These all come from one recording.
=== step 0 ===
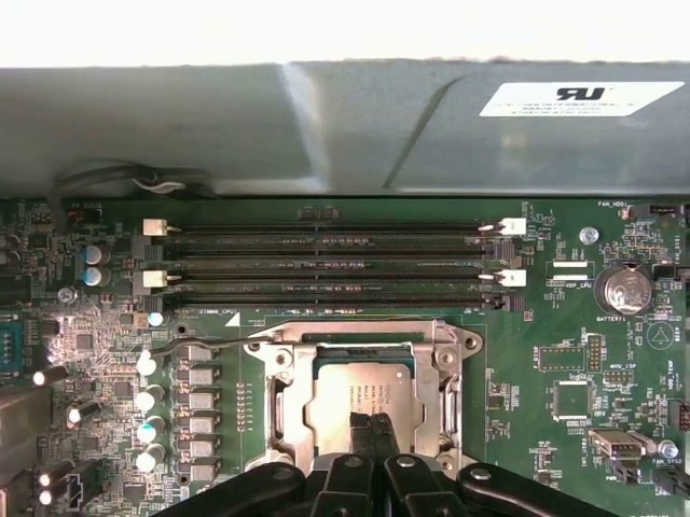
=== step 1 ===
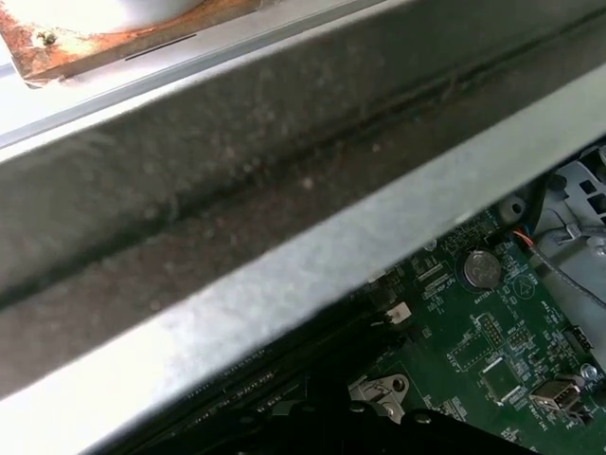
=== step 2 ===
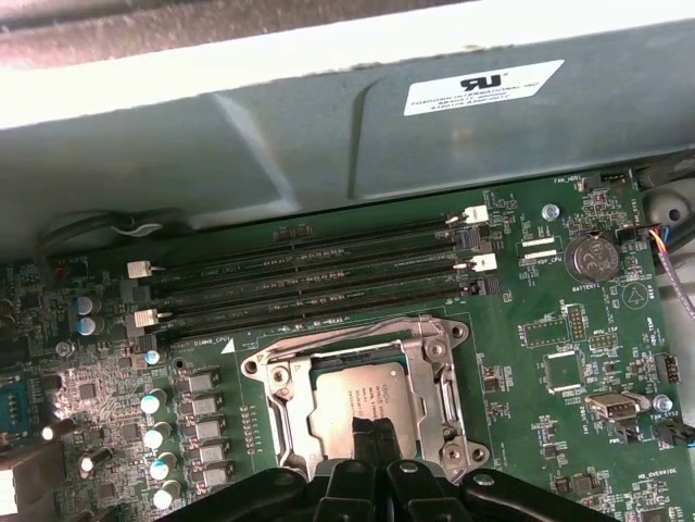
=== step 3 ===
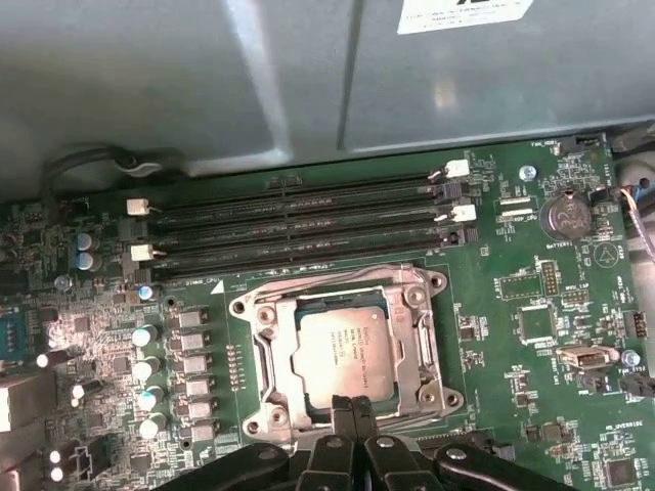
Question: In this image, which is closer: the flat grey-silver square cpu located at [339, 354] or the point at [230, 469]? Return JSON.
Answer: {"result": "point at [230, 469]"}

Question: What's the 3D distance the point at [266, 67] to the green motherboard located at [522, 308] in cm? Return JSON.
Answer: {"result_cm": 15.8}

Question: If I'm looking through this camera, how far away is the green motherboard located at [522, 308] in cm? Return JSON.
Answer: {"result_cm": 19.3}

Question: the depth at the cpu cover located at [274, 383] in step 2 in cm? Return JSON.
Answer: {"result_cm": 18.5}

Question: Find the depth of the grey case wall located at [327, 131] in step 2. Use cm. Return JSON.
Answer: {"result_cm": 10.0}

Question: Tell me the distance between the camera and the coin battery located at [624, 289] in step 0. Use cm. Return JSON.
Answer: {"result_cm": 18.0}

